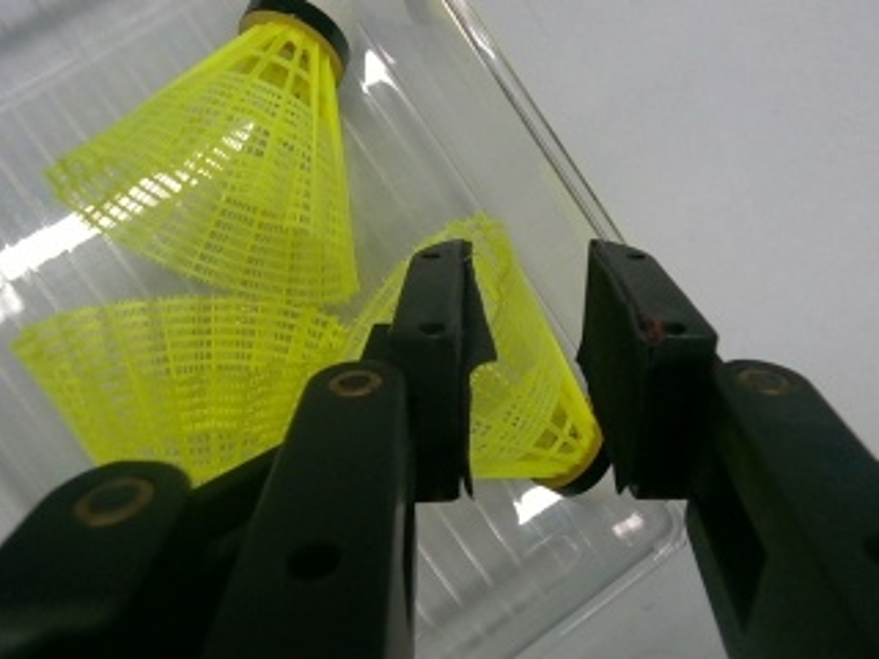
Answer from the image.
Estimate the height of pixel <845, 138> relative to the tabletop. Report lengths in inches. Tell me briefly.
Pixel <845, 138> is 0.0 inches above the tabletop.

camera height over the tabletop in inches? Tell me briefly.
The camera is 7.0 inches above the tabletop.

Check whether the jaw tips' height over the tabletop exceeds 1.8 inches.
Yes

